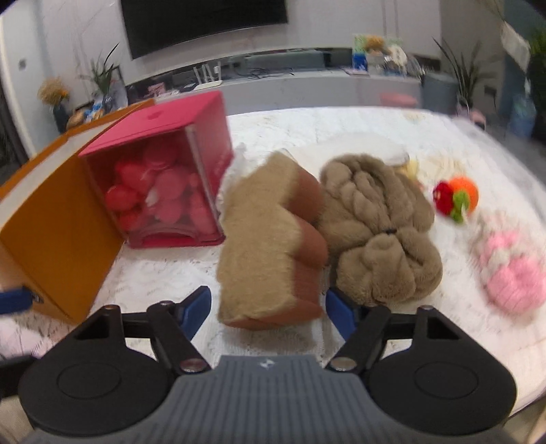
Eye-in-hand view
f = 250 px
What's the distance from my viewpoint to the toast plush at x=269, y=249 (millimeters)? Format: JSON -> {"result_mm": 138}
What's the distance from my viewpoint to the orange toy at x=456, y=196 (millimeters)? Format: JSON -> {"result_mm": 196}
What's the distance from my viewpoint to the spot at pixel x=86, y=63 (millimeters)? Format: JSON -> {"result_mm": 1416}
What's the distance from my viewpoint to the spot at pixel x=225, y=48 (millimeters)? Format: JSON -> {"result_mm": 1458}
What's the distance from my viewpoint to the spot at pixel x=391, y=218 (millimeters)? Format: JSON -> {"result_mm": 161}
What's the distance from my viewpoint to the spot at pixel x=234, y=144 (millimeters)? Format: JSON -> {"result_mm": 402}
